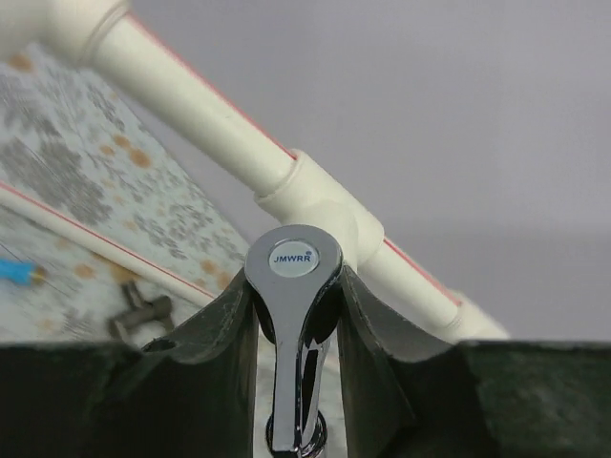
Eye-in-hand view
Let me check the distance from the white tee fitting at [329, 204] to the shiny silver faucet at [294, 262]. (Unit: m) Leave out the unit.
0.05
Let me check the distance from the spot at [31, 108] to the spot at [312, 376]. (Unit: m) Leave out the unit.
0.62
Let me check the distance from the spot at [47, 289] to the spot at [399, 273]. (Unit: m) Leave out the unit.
0.42
